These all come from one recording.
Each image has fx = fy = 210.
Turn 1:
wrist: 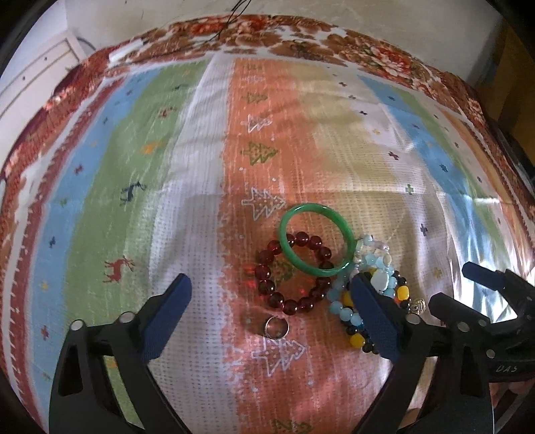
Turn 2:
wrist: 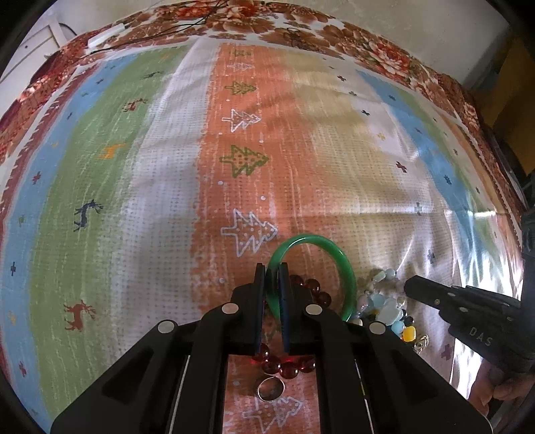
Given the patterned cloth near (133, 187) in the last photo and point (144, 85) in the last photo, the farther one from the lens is point (144, 85) in the last photo.
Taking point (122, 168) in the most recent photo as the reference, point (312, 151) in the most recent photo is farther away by 1.9 inches.
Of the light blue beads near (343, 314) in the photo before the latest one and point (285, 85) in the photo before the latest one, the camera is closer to the light blue beads near (343, 314) in the photo before the latest one.
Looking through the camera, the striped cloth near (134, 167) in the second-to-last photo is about 7.9 inches away.
